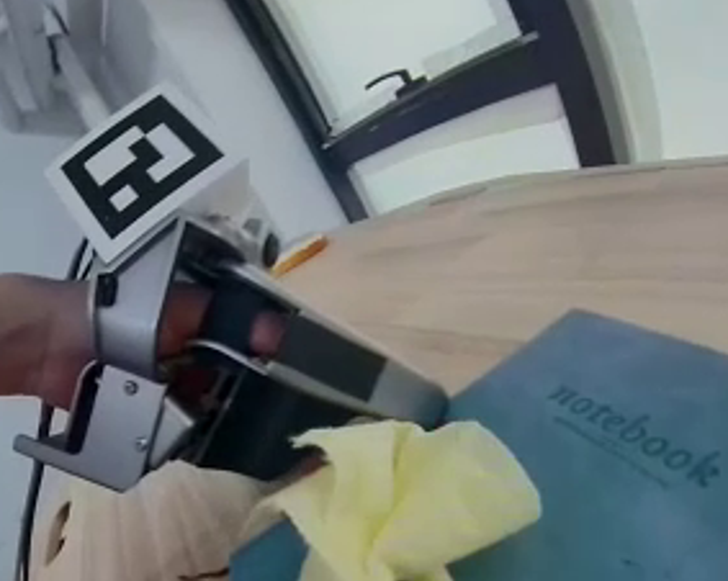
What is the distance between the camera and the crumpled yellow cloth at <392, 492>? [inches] It's roughly 3.8 inches from the lens.
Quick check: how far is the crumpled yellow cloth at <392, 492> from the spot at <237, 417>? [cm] The distance is about 11.2 centimetres.
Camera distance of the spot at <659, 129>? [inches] Estimated at 25.9 inches.
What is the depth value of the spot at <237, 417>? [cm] It's 18.1 centimetres away.
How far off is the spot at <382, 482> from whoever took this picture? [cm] It's about 9.6 centimetres away.
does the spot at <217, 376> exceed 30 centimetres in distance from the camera no
